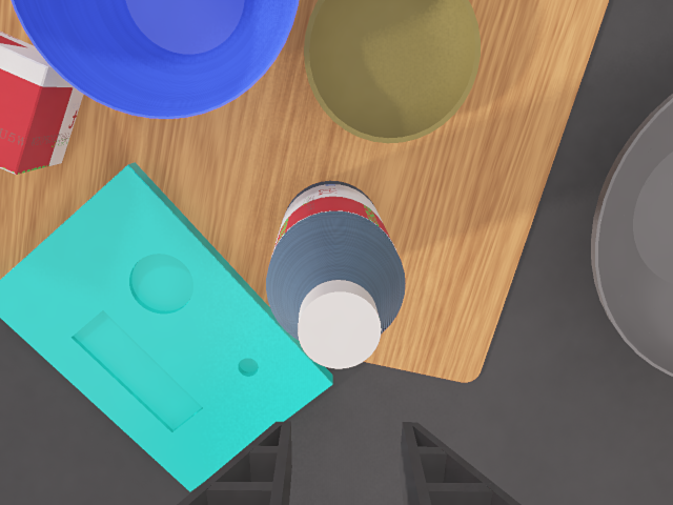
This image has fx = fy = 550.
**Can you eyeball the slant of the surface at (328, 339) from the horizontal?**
0 degrees

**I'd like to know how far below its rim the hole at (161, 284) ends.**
0.005 m

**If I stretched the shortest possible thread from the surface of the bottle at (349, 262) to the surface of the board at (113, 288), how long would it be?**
0.034 m

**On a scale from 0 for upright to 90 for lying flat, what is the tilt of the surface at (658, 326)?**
50 degrees

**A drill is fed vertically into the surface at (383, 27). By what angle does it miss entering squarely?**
0 degrees

